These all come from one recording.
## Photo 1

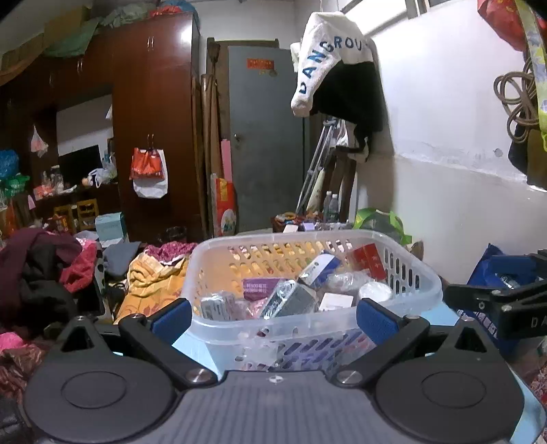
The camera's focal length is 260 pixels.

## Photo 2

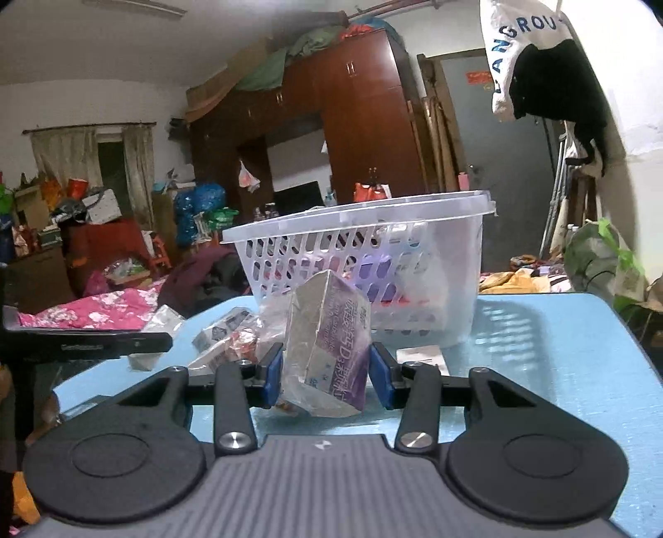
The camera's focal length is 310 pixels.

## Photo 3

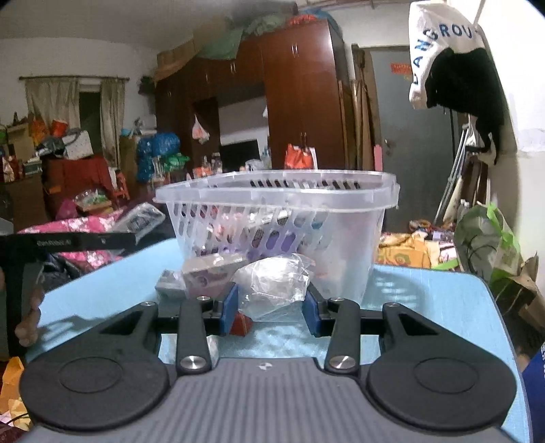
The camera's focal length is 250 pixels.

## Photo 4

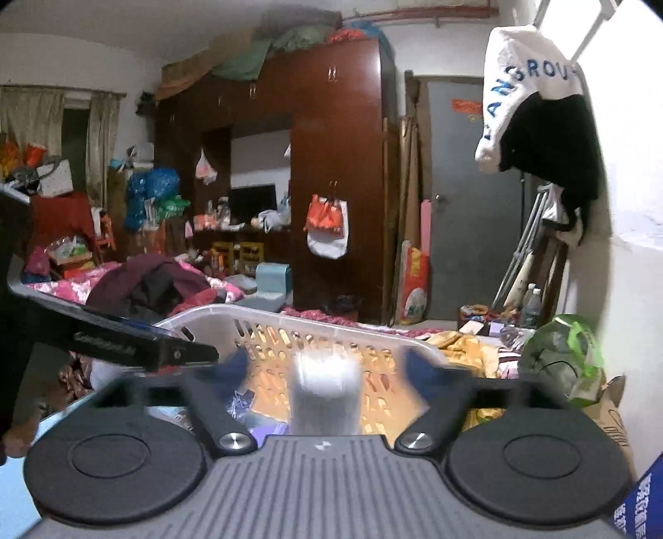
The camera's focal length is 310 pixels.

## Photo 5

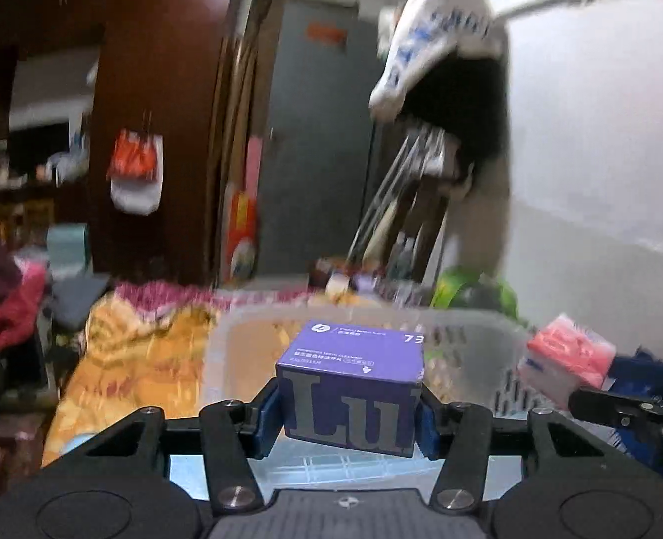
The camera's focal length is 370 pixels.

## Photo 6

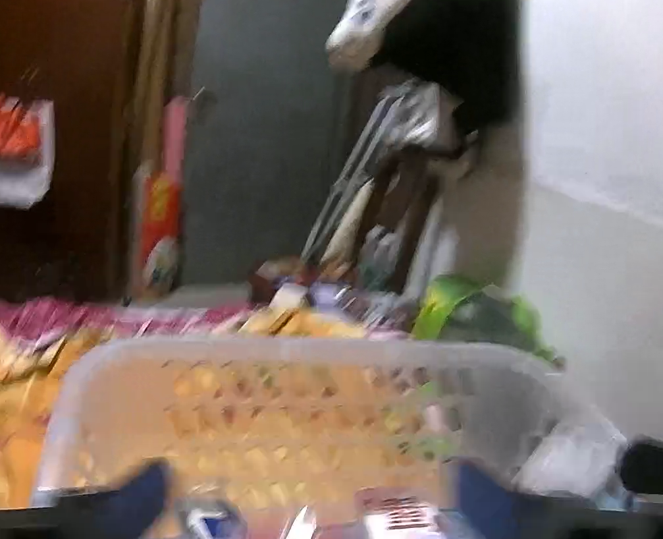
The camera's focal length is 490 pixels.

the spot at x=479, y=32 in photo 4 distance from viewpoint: 2.0 m.
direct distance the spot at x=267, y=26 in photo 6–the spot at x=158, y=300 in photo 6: 1.5 m.
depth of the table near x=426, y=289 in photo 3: 0.3 m.
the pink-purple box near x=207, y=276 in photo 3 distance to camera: 0.2 m.
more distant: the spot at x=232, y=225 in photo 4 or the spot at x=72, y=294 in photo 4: The spot at x=232, y=225 in photo 4.
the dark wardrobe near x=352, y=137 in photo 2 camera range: 2.4 m.
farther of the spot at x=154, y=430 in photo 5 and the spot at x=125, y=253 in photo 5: The spot at x=125, y=253 in photo 5.
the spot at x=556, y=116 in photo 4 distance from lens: 0.7 m.
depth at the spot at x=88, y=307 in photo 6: 1.1 m.
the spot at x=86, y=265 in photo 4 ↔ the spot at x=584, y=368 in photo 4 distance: 3.3 m.
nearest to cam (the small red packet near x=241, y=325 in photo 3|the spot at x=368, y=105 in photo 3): The small red packet near x=241, y=325 in photo 3.
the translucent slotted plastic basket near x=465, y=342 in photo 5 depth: 0.3 m.
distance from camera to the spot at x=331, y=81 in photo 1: 1.0 m.
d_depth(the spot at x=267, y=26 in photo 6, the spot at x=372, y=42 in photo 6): 1.3 m.
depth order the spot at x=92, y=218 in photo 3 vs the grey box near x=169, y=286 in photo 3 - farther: The spot at x=92, y=218 in photo 3.
